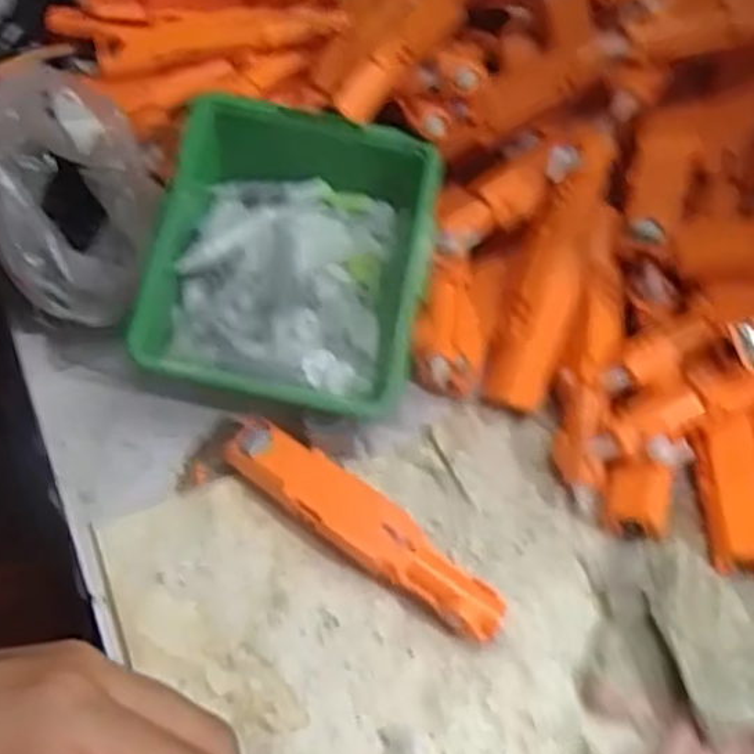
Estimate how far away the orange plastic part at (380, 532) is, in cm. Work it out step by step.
Opposite edges: (238, 430), (500, 628)
True size ≈ 12.9 cm
Size in pixels = √((500 - 238)² + (628 - 430)²) = 328 px
Focal length ≈ 990 px
Depth = focal length × true size / size in pixels = 990 × 12.9 / 328 = 38.9 cm
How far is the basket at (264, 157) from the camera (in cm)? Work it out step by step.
Opposite edges: (323, 114), (256, 399)
True size ≈ 12.6 cm
Size in pixels = √((323 - 256)² + (399 - 114)²) = 293 px
Depth = focal length × true size / size in pixels = 990 × 12.6 / 293 = 42.6 cm
